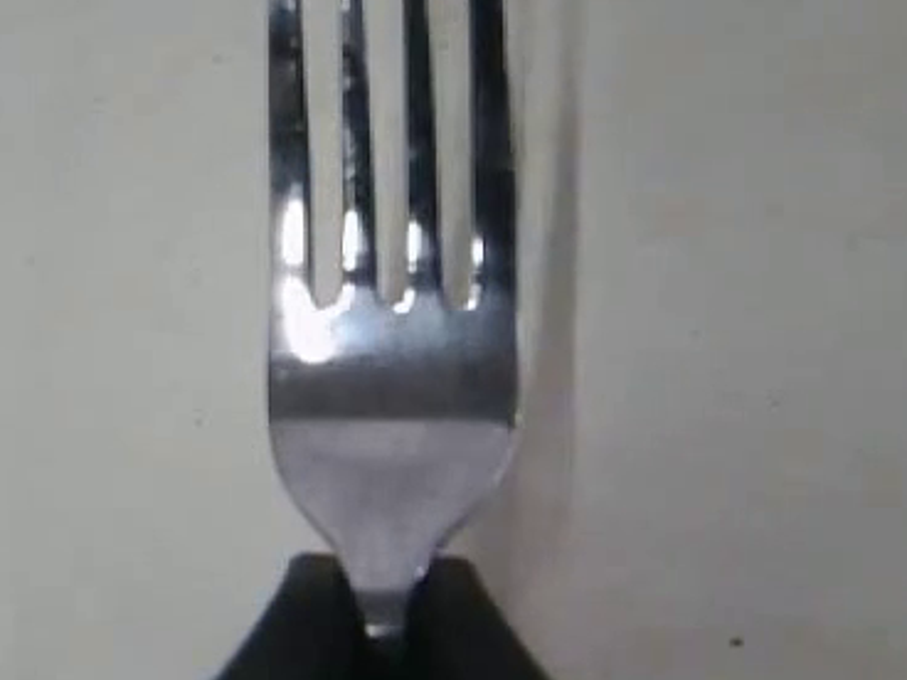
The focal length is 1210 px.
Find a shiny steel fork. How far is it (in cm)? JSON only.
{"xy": [390, 395], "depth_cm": 12.1}
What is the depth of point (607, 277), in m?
0.161
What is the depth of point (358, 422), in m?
0.121
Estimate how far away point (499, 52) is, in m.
0.126
